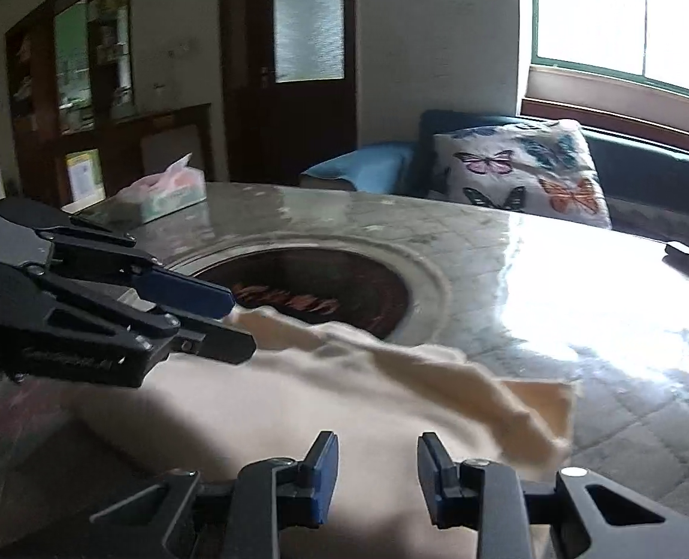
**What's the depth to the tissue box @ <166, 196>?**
Approximately 64.3 cm

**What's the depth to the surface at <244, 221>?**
Approximately 59.8 cm

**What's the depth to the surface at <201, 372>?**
Approximately 25.0 cm

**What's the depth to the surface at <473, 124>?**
Approximately 179.1 cm

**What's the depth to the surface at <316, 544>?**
Approximately 13.1 cm

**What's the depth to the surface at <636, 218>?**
Approximately 155.8 cm

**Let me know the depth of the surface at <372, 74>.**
Approximately 204.5 cm

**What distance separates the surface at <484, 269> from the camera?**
Approximately 43.7 cm

